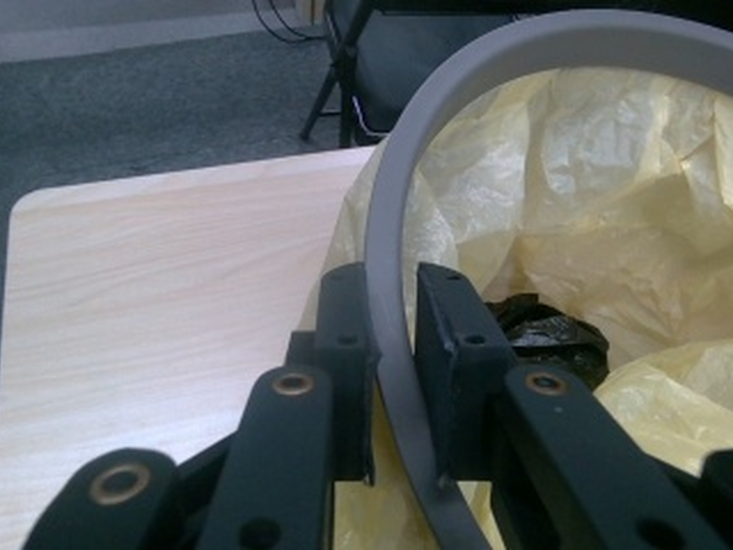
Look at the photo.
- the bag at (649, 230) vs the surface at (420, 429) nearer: the surface at (420, 429)
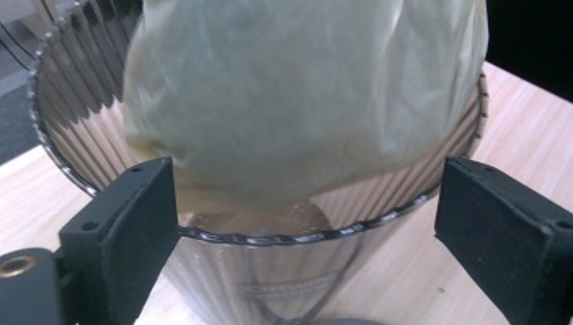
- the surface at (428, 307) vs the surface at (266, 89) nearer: the surface at (266, 89)
